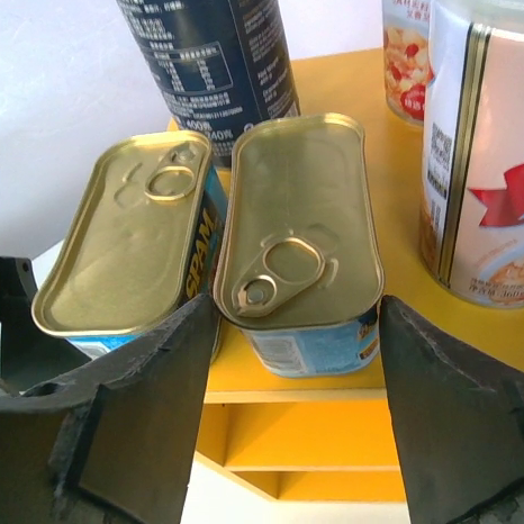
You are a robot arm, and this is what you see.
Query: how far left or right do the fingers have to go to be in line with the tall can at pixel x=211, y=39
Answer in a sentence.
Result: With respect to the gripper tips, the lateral displacement of the tall can at pixel x=211, y=39 is 3.7 cm left.
Query: How far forward is the tall can at pixel x=211, y=39, measured from the fingertips along where the gripper points? Answer in a sentence.
Result: The along-axis distance from the fingertips to the tall can at pixel x=211, y=39 works out to 11.3 cm.
Query: How far apart are the jaw tips and the tin at pixel x=299, y=279? Reply in plain English.
Result: Distance from the fingertips to the tin at pixel x=299, y=279: 0.9 cm.
